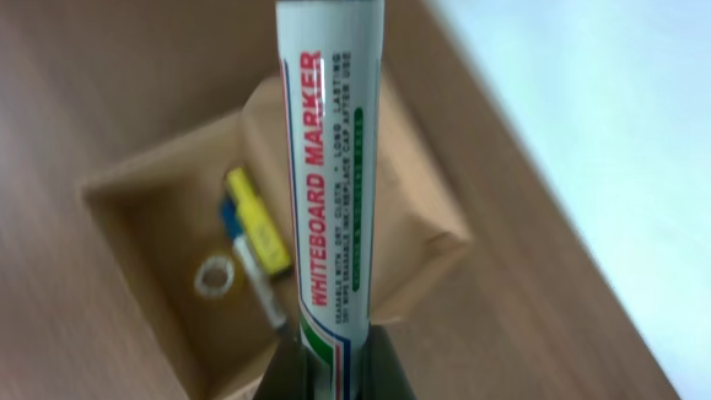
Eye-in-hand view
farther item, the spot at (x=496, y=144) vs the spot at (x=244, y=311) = the spot at (x=496, y=144)
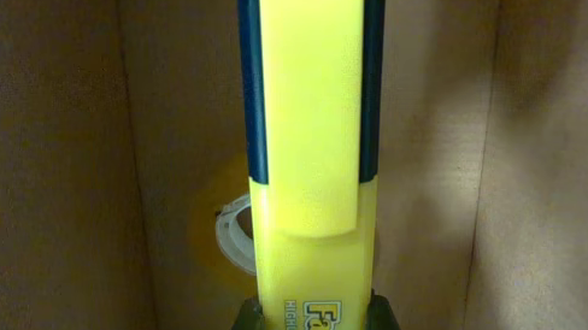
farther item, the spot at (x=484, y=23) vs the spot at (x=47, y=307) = the spot at (x=484, y=23)
